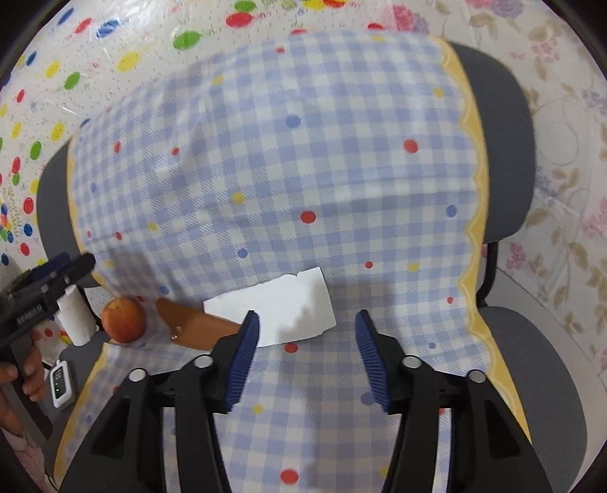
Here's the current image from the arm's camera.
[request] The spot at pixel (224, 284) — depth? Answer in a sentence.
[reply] The distance from the camera to the spot at pixel (224, 284) is 11.2 in.
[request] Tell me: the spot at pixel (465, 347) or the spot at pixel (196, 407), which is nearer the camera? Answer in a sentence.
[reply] From the camera's viewpoint, the closer of the spot at pixel (465, 347) and the spot at pixel (196, 407) is the spot at pixel (196, 407).
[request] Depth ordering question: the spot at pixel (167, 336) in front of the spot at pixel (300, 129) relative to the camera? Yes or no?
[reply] no
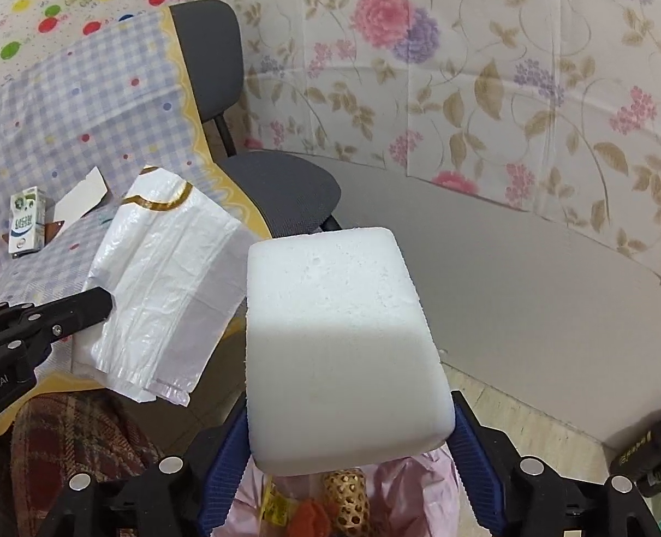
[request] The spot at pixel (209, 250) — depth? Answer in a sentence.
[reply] The distance from the camera to the spot at pixel (209, 250) is 7.0 in.
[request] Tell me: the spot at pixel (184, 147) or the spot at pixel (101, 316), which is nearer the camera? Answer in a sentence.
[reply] From the camera's viewpoint, the closer of the spot at pixel (184, 147) and the spot at pixel (101, 316) is the spot at pixel (101, 316).
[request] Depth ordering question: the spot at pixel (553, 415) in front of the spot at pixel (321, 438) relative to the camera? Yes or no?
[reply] no
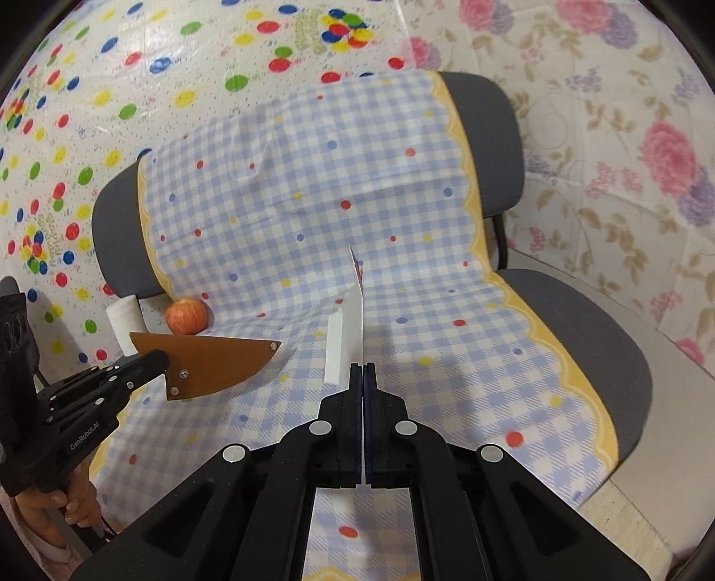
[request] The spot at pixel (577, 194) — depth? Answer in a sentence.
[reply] The distance from the camera to the spot at pixel (577, 194) is 13.7 in.
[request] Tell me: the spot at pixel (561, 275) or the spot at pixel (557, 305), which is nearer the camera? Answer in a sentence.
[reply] From the camera's viewpoint, the closer of the spot at pixel (561, 275) and the spot at pixel (557, 305) is the spot at pixel (557, 305).
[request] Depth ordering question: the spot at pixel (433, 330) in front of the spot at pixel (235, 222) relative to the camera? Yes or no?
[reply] yes
